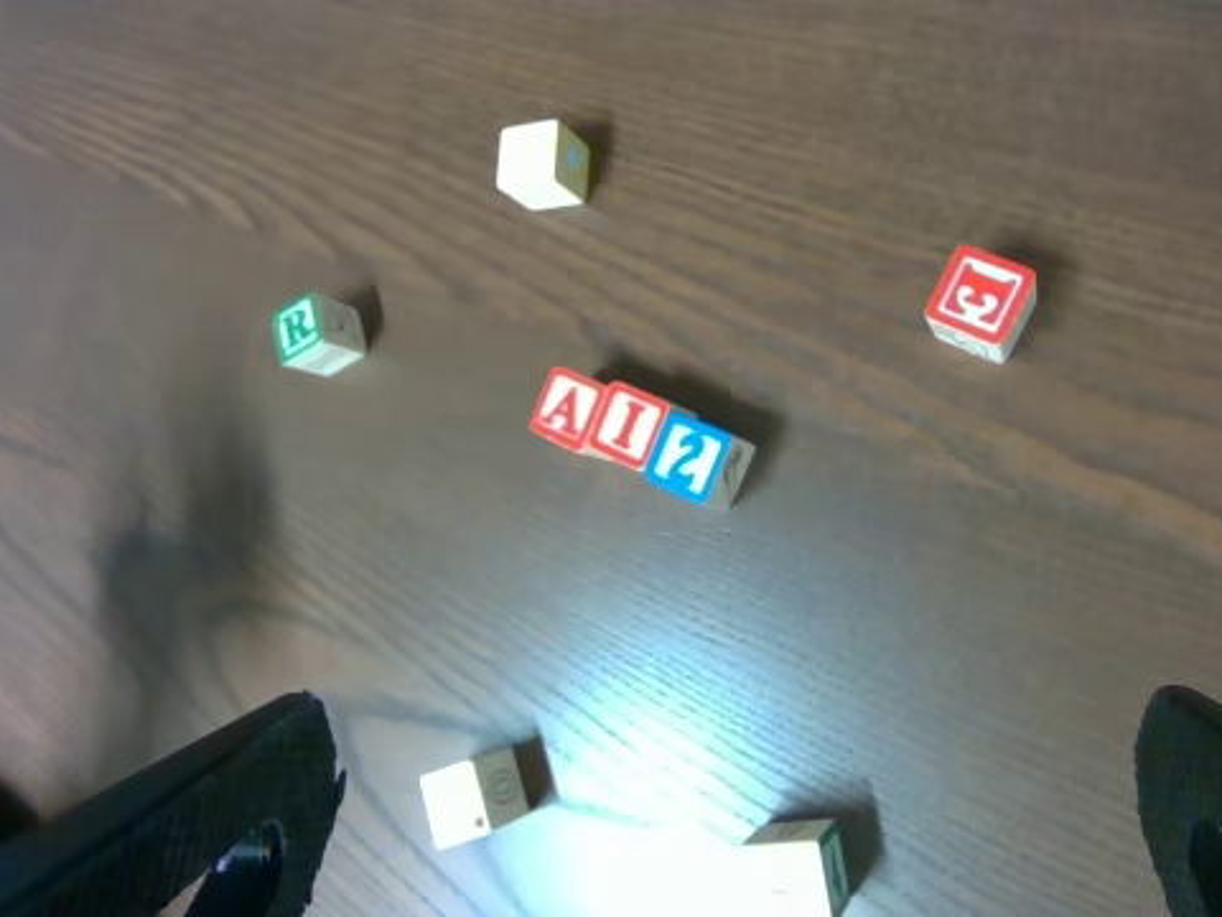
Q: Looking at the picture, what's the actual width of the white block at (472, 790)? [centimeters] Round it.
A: Just about 4cm.
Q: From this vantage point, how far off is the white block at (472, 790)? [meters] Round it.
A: Close to 0.35m.
